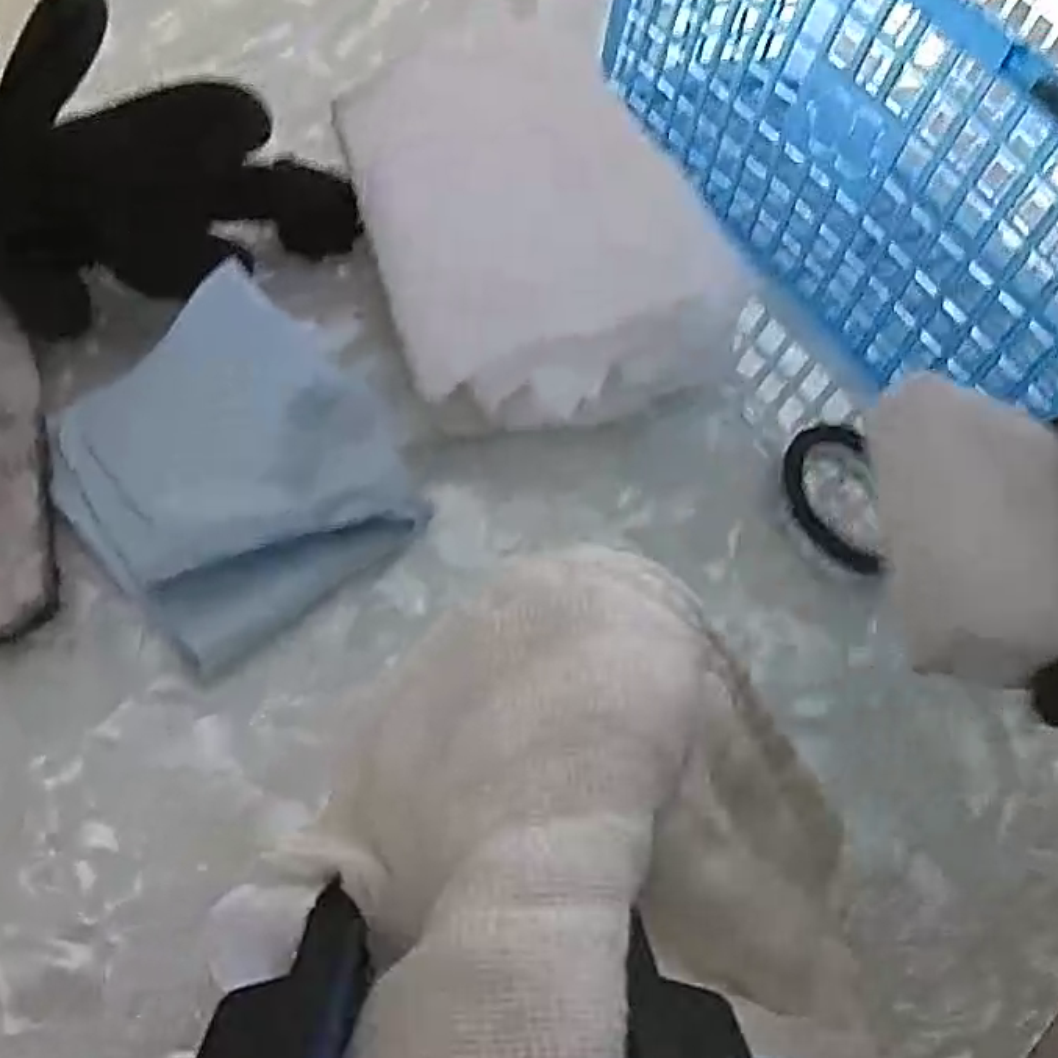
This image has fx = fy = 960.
| depth reading for the light blue cloth | 21.0 cm |
| depth reading for the blue basket | 19.6 cm |
| width of the light blue cloth in scene | 7.2 cm |
